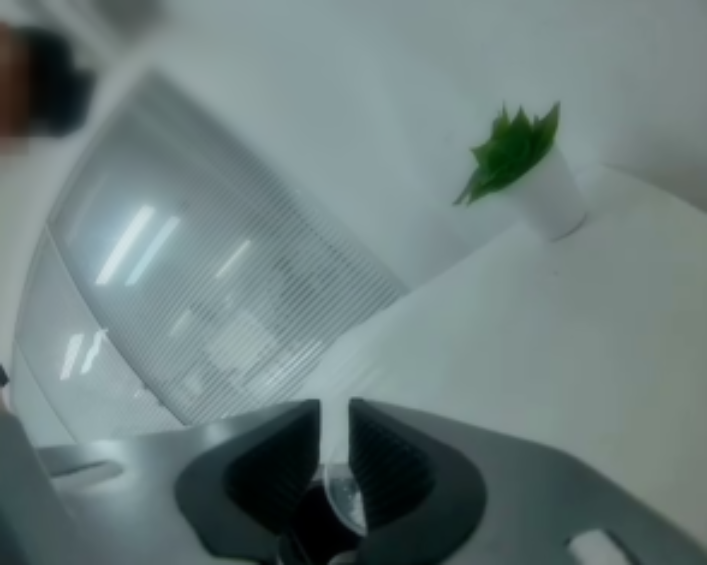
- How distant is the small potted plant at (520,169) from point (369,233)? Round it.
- about 24 inches
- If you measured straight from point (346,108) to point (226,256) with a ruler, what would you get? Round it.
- about 27 inches
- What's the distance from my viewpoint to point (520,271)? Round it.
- about 11 inches
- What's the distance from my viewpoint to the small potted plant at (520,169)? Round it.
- about 9 inches
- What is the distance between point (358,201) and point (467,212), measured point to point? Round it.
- about 14 inches
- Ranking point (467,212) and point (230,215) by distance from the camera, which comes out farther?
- point (230,215)
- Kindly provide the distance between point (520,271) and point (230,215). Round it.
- about 36 inches
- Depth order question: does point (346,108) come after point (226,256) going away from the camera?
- no
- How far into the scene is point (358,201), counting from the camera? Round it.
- about 31 inches
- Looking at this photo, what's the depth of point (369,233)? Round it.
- about 32 inches
